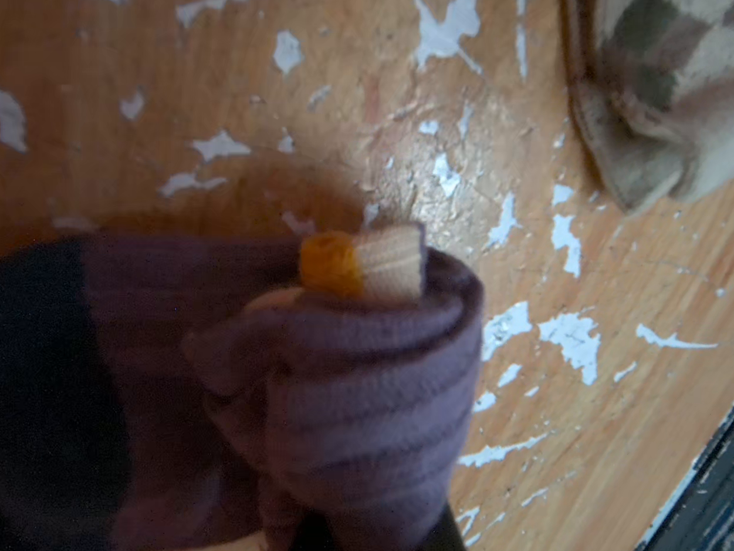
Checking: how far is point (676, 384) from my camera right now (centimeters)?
16.0 centimeters

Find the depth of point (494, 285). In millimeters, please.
112 millimeters

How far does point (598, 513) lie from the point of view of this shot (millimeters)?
182 millimeters

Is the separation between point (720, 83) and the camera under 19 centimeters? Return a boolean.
true

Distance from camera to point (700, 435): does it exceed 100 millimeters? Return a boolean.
true

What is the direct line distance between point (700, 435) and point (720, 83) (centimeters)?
15.7 centimeters

